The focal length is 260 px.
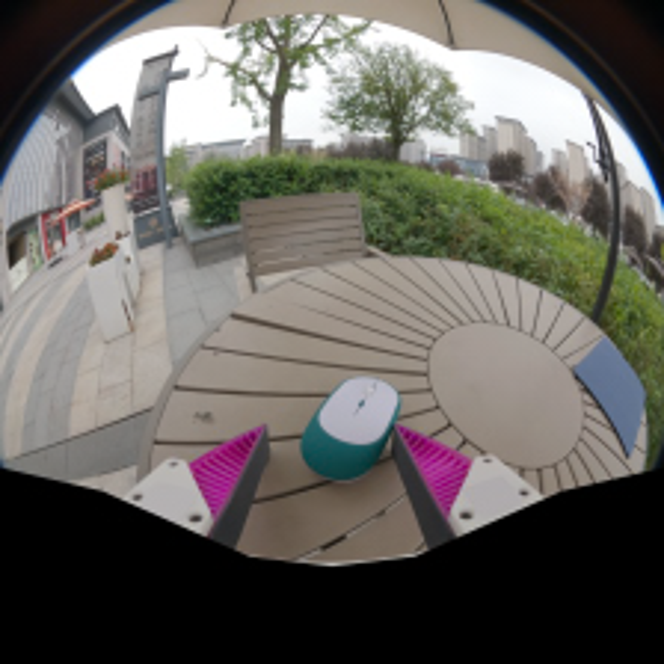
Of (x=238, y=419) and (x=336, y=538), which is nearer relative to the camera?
(x=336, y=538)

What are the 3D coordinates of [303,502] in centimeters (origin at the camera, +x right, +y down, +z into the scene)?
(-2.0, 12.0, 15.2)

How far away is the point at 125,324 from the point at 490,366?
7.178ft

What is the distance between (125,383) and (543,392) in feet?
5.86

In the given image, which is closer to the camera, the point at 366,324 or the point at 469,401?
the point at 469,401

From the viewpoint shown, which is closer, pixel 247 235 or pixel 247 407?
pixel 247 407

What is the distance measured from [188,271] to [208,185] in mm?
1038

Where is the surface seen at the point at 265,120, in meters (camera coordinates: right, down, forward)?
(-1.281, -4.024, 3.553)

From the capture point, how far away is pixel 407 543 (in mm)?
121

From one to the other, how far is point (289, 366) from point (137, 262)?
3334 mm

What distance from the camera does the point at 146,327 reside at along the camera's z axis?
1634mm

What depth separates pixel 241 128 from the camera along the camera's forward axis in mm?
3500

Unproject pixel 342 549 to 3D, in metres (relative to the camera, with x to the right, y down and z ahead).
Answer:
(0.006, 0.141, 0.121)

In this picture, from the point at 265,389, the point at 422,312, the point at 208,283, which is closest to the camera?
the point at 265,389

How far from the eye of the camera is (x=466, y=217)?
5.318 ft

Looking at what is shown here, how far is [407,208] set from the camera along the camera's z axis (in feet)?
7.08

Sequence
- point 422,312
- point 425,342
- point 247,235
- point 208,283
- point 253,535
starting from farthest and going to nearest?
1. point 208,283
2. point 247,235
3. point 422,312
4. point 425,342
5. point 253,535

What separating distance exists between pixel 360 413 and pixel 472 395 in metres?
0.13

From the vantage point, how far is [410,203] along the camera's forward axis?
7.140 feet

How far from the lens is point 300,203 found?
0.88 metres

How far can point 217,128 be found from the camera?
329.5 centimetres

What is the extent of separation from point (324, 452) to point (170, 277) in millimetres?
2949

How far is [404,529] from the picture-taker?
131 millimetres
